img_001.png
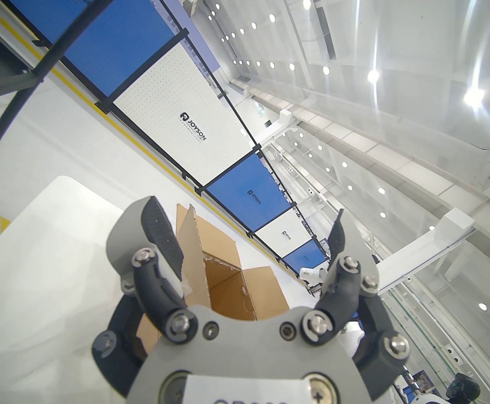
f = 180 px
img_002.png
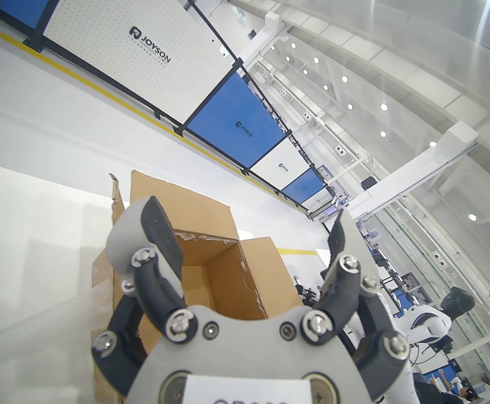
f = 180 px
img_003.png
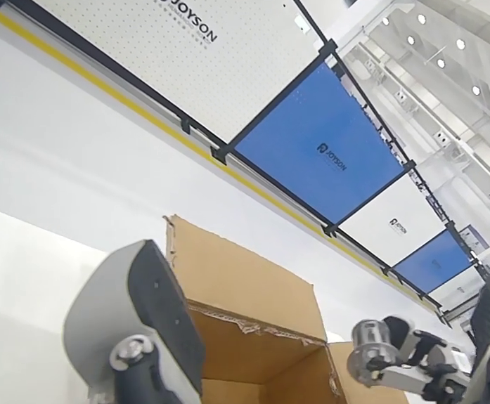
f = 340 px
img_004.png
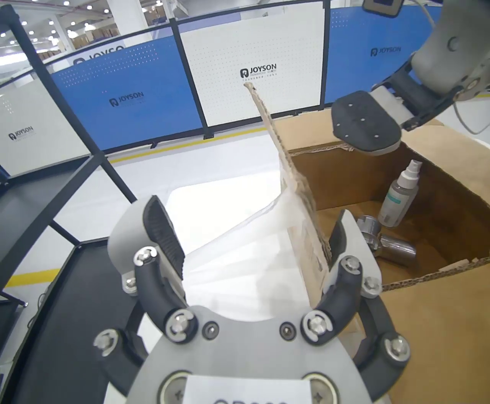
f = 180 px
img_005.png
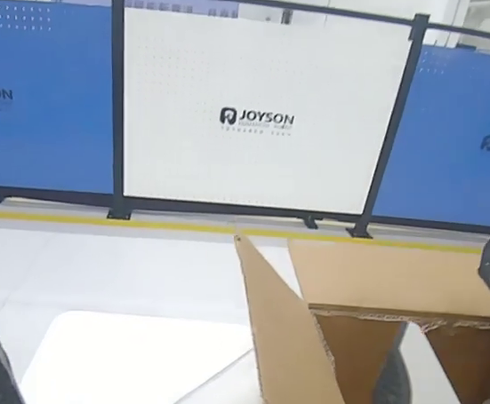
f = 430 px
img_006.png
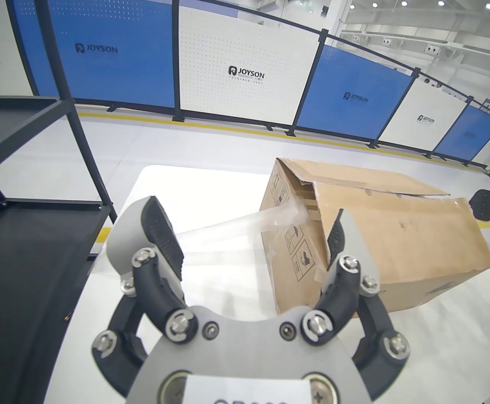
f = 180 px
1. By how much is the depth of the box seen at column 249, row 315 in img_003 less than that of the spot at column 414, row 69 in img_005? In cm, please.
206 cm
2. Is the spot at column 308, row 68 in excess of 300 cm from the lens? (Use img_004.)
no
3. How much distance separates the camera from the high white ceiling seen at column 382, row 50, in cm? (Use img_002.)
617 cm
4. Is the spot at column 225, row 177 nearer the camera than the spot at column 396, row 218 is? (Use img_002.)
yes
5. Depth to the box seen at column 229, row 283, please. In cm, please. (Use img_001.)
63 cm
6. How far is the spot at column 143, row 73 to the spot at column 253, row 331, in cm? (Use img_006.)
256 cm
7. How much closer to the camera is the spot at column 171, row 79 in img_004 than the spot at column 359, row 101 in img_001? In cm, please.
554 cm
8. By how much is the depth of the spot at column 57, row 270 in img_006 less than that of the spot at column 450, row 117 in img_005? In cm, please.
218 cm
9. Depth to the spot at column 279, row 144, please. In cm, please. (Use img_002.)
333 cm
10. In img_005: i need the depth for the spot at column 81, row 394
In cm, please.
44 cm
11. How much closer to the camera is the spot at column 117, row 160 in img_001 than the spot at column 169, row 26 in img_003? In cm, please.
60 cm
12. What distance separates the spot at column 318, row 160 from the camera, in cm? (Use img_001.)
1003 cm
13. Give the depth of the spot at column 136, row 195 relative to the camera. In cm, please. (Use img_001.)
158 cm
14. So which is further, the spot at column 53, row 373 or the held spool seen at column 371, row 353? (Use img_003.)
the spot at column 53, row 373
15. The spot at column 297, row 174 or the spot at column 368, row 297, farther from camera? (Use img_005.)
the spot at column 297, row 174
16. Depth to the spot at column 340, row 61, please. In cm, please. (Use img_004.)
198 cm
